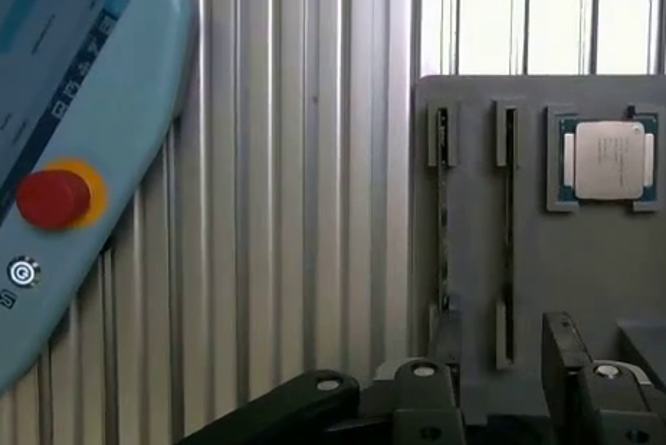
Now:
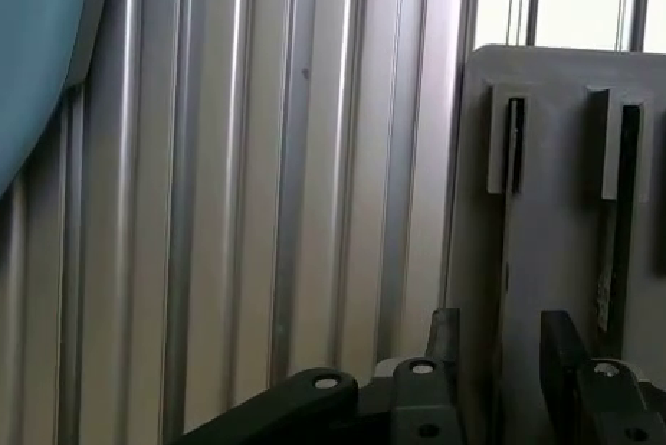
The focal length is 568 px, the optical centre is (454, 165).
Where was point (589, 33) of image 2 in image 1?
[491, 64]
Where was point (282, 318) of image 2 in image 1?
[309, 256]
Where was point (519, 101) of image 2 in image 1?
[443, 110]
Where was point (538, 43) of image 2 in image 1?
[460, 72]
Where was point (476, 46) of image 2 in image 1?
[422, 76]
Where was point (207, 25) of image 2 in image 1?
[252, 72]
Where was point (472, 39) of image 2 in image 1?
[419, 71]
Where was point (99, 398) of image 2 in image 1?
[195, 314]
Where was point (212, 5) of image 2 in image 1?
[254, 60]
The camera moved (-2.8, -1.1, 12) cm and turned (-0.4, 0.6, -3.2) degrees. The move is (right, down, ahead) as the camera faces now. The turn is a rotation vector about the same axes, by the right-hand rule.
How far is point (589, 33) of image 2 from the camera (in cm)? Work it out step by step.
In image 1: (491, 64)
Lens distortion: small
Corrected for the turn = (491, 64) rotated by (0.4, -0.6, 3.2) degrees = (491, 62)
Shift in x = 491 - 589 = -98 px
Pixels from centre = 491 - 454 = 37 px
Depth = (focal length · move right - pixels from centre · move ahead) / shift = (568 · (-2.8) - 37 · 12) / (-98) = (-1590.4 - 444) / (-98) = -2034.4 / (-98) = 20.8 cm
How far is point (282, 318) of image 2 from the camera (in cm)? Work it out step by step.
In image 1: (309, 256)
Lens distortion: small
Corrected for the turn = (309, 256) rotated by (0.4, -0.6, 3.2) degrees = (298, 244)
Shift in y = 244 - 318 = -74 px
Pixels from centre = 244 - 165 = 79 px
Depth = (focal length · move down - pixels from centre · move ahead) / shift = (568 · (-1.1) - 79 · 12) / (-74) = (-624.8 - 948) / (-74) = -1572.8 / (-74) = 21.3 cm
